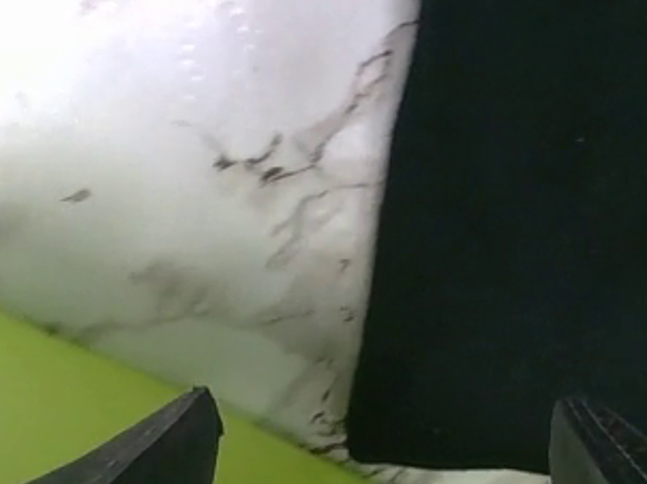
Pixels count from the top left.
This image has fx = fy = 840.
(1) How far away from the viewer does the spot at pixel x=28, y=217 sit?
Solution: 0.190 metres
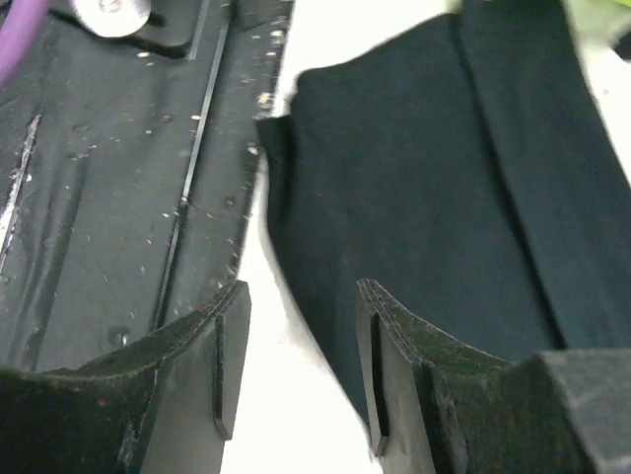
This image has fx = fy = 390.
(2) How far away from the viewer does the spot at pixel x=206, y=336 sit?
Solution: 0.092 metres
